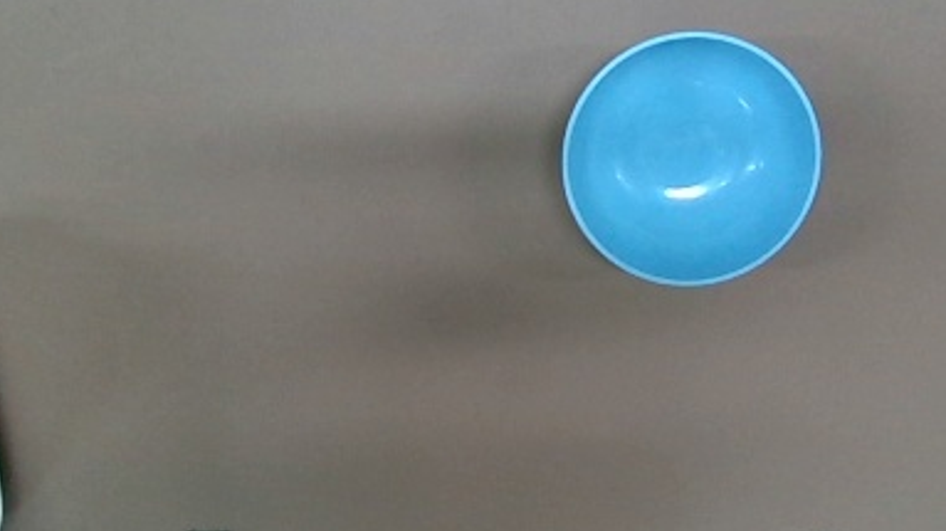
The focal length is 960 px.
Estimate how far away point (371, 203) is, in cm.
54.4
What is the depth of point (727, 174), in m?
0.53
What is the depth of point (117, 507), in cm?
58.7
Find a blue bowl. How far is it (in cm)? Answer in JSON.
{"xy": [692, 146], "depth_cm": 53.4}
